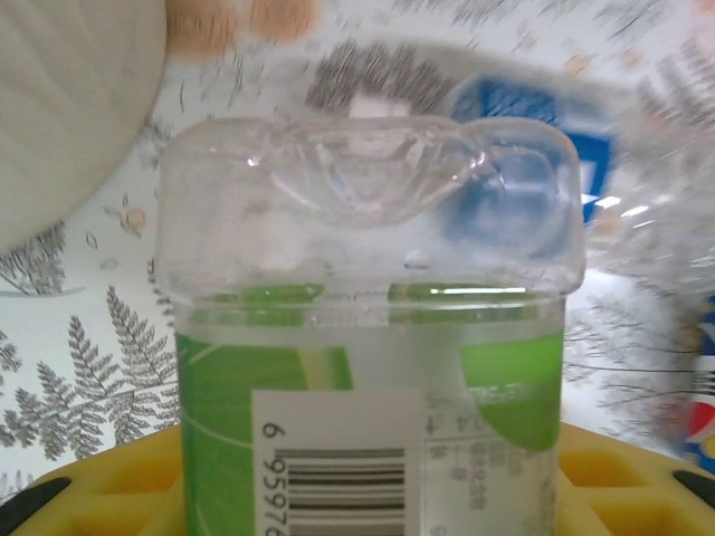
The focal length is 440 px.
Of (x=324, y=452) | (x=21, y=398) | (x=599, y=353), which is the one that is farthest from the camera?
(x=599, y=353)

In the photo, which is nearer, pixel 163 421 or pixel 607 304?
pixel 163 421

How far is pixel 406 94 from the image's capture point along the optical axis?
204mm

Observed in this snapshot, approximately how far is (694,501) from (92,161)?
0.640ft

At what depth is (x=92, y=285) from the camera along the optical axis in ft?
0.577

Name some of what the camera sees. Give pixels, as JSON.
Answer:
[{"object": "green-labelled bottle", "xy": [369, 335]}]

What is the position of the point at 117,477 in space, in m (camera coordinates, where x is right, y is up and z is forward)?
(-0.038, -0.033, 0.067)

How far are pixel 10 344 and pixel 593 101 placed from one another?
283 mm

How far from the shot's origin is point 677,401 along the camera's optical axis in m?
0.200

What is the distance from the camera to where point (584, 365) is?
197 mm

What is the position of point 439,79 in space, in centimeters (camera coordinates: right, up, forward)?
(3.7, 9.0, 20.7)

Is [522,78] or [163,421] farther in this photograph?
[522,78]

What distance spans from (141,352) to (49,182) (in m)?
0.071

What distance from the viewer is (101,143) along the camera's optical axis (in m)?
0.163

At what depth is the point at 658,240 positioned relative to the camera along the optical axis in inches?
8.26

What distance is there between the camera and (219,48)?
19.6 cm

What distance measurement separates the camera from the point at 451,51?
0.210 metres
